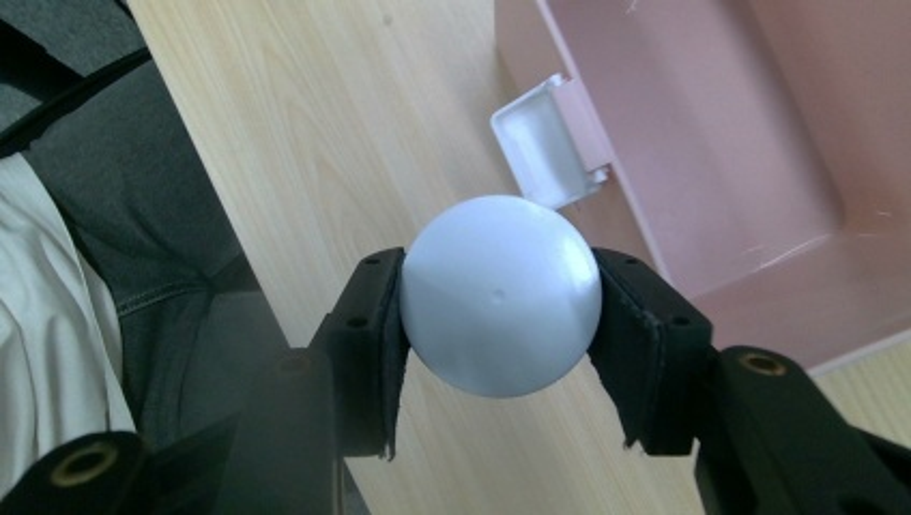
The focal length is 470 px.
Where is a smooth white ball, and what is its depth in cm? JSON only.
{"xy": [501, 280], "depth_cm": 9.1}
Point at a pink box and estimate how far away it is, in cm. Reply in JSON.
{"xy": [750, 91], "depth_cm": 27.4}
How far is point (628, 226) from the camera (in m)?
0.177
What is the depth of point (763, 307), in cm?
22.5
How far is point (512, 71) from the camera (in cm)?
27.8
